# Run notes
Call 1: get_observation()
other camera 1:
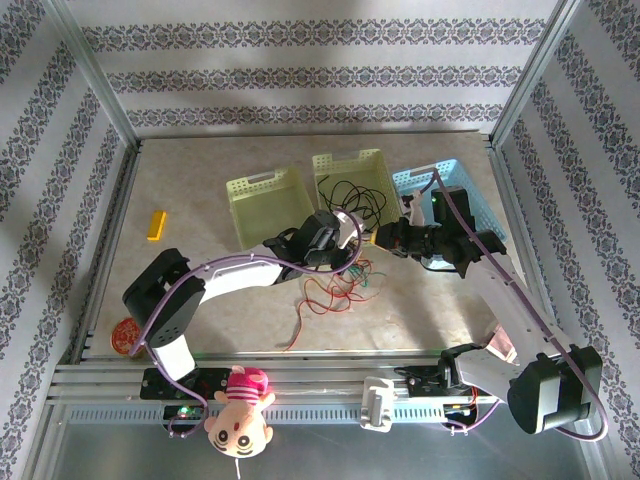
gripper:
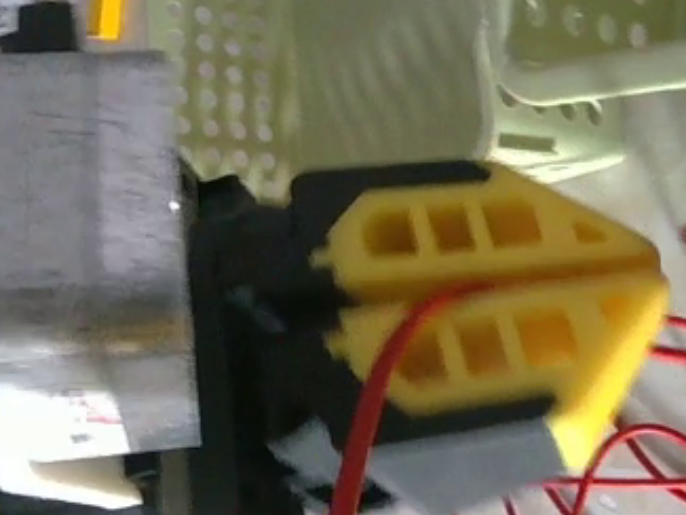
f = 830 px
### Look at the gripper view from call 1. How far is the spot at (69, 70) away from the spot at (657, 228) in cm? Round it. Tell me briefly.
Close to 23 cm.

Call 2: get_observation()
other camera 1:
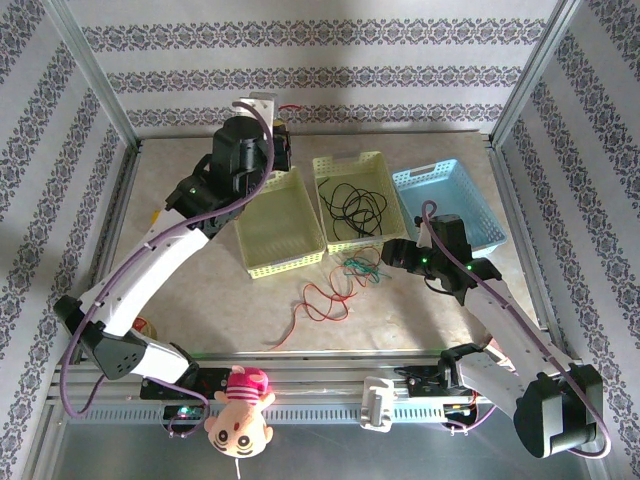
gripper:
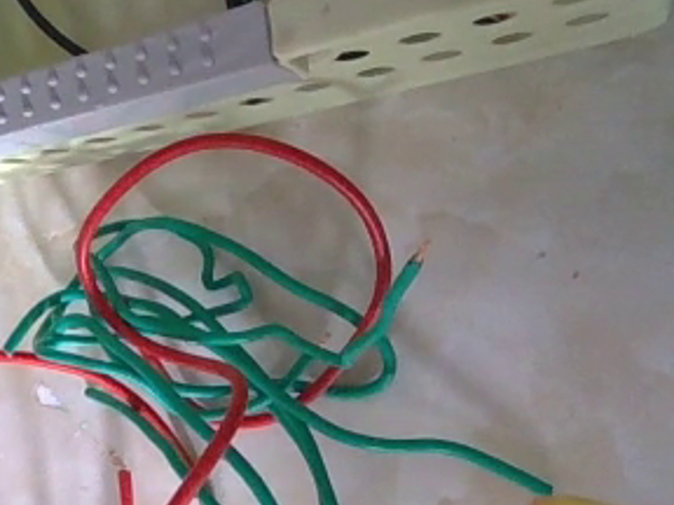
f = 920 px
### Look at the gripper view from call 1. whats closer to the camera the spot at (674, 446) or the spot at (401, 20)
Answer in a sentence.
It looks like the spot at (674, 446) is nearer.

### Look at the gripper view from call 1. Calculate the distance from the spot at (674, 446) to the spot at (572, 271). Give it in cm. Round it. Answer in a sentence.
It's about 15 cm.

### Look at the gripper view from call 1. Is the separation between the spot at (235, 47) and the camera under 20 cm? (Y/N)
N

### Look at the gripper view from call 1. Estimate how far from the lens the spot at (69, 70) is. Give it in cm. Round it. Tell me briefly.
Approximately 10 cm.

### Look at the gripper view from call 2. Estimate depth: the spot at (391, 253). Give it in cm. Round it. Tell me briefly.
Somewhere near 22 cm.

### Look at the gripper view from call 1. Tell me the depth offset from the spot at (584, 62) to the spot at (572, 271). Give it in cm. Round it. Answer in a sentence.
Depth difference is -6 cm.

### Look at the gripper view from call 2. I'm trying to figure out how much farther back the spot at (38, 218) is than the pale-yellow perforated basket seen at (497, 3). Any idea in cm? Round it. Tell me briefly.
13 cm.

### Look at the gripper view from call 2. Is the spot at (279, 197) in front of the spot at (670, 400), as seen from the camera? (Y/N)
N

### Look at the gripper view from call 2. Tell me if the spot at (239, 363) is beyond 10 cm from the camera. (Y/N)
Y

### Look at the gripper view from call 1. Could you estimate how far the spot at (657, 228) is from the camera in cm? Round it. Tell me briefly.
Close to 28 cm.

